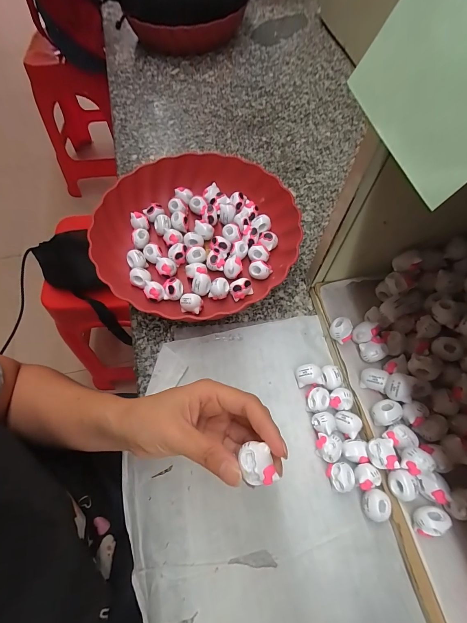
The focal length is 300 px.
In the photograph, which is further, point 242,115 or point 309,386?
point 242,115

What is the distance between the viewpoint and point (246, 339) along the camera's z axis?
336 mm

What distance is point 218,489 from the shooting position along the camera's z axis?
0.26 m

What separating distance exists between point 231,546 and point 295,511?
65 millimetres

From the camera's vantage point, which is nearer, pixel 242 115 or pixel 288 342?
pixel 288 342

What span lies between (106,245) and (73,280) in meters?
0.34

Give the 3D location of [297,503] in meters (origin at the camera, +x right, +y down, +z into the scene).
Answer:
(0.057, 0.177, 0.257)

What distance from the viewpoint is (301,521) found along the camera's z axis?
0.25 meters

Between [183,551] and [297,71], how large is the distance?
30.78 inches

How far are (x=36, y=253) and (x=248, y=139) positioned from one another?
0.54m

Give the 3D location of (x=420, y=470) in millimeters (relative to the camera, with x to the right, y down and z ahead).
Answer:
(153, 133, 243)

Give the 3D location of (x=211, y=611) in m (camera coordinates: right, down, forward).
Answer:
(-0.019, 0.246, 0.214)

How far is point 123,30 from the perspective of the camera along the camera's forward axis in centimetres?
65.8

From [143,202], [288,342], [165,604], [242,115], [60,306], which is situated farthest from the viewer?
[60,306]

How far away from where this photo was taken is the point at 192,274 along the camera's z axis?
1.186 feet

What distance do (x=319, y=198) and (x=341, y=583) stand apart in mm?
449

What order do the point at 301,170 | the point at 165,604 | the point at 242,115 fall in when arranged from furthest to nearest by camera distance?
the point at 242,115 > the point at 301,170 > the point at 165,604

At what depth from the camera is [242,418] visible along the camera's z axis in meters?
0.22

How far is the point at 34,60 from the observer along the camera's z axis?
1.20 metres

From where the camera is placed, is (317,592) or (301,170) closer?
(317,592)

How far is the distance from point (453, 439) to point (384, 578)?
0.429ft

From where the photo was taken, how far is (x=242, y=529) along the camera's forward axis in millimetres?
244

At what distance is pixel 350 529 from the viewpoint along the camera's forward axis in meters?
0.25
